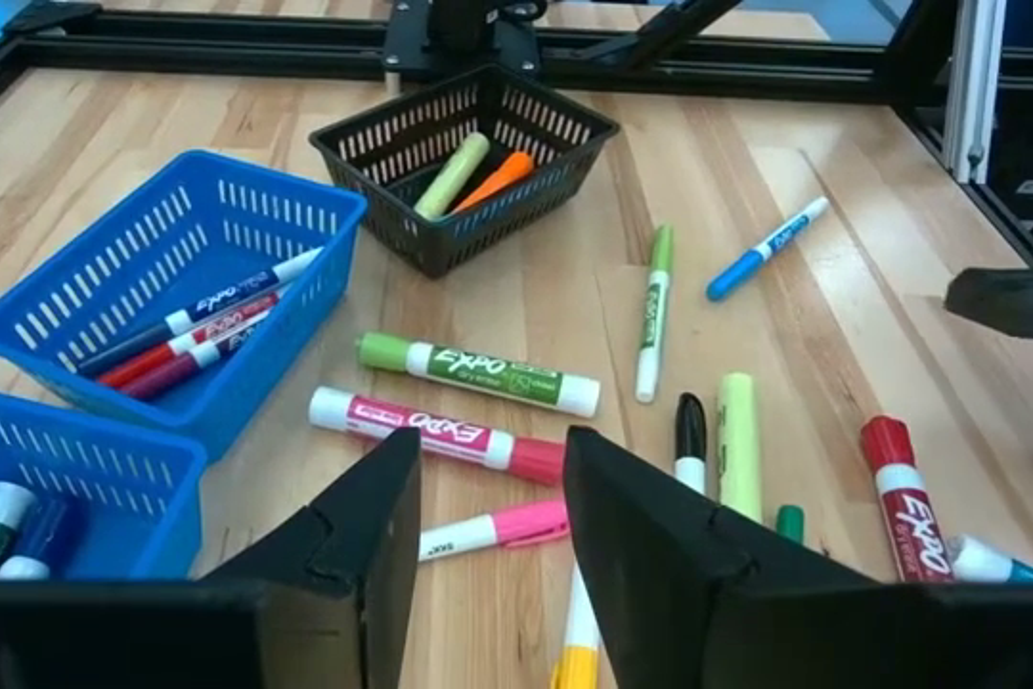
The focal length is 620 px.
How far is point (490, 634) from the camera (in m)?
0.23
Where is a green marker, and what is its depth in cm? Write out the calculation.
Pixel: (475, 374)
Edge pixels: (356, 343), (598, 400)
Apparent size = √((598 − 356)² + (400 − 343)²) = 249 px
Real size ≈ 12.1 cm
Depth = focal length × real size / apparent size = 620 × 12.1 / 249 = 30.1 cm
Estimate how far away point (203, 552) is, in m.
0.25
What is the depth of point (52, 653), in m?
0.04
